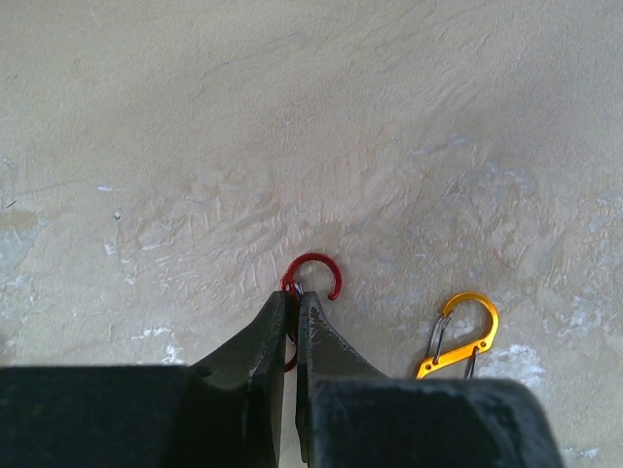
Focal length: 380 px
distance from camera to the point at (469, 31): 161 mm
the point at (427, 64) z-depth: 160 mm
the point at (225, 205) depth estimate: 157 mm
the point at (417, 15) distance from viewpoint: 162 mm
